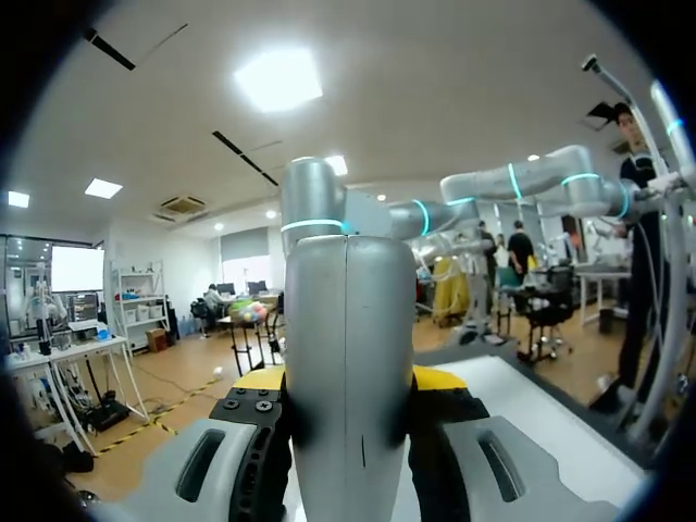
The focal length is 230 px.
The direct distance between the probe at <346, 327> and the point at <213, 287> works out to 591.6 cm.
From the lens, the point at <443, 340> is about 286.0 cm away.
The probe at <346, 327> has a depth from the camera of 7.2 cm.
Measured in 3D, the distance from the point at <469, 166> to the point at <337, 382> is 418.0 cm.
